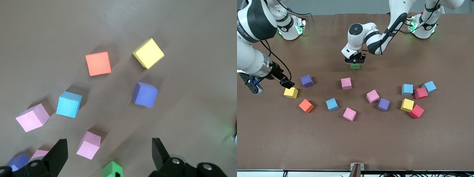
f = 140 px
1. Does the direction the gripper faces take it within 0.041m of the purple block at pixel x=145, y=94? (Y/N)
N
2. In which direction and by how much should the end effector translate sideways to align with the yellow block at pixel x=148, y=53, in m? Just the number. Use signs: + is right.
+0.096
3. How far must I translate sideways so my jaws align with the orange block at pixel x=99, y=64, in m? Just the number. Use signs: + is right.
-0.045
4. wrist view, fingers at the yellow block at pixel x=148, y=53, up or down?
up
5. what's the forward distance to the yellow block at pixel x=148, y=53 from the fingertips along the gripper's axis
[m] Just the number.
0.261
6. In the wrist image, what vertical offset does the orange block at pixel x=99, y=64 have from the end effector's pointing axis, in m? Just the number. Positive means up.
+0.103
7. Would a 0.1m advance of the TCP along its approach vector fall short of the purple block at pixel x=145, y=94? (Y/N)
Y
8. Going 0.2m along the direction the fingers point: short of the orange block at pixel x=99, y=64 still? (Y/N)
Y
